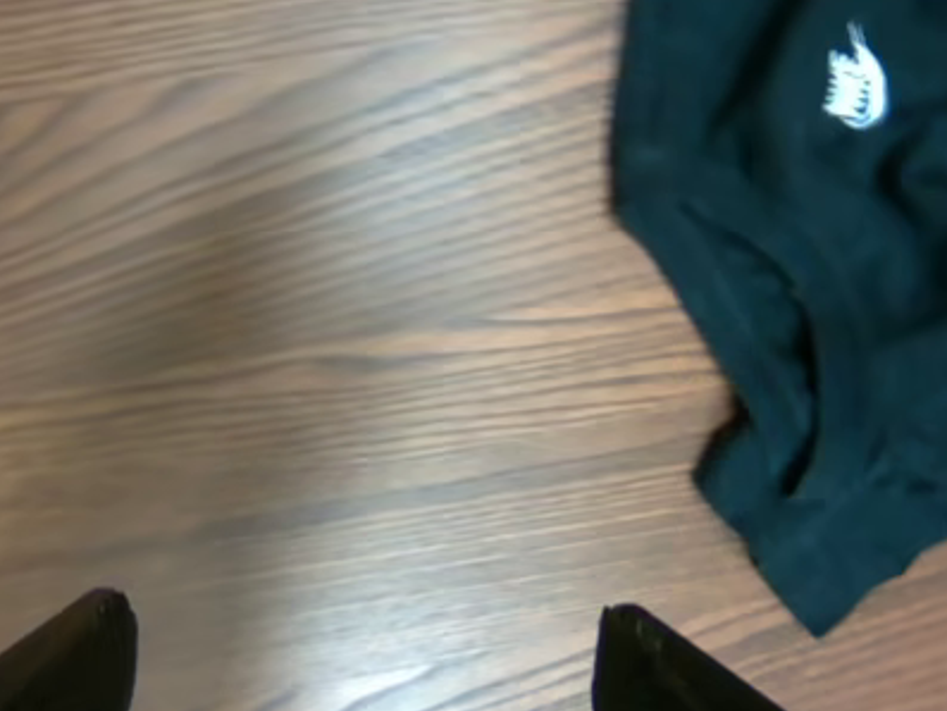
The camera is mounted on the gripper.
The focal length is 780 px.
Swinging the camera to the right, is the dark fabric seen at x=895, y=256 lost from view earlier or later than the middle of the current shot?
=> later
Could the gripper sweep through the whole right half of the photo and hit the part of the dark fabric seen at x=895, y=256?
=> yes
